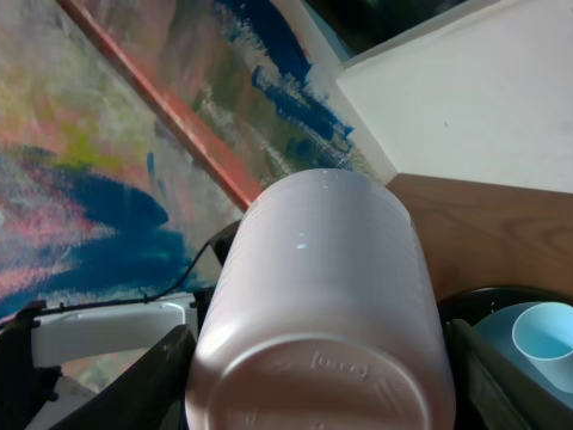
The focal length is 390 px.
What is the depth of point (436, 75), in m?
0.773
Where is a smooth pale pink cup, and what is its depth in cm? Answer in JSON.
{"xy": [321, 357], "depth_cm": 7.5}
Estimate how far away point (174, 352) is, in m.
0.078
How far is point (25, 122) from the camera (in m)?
0.882
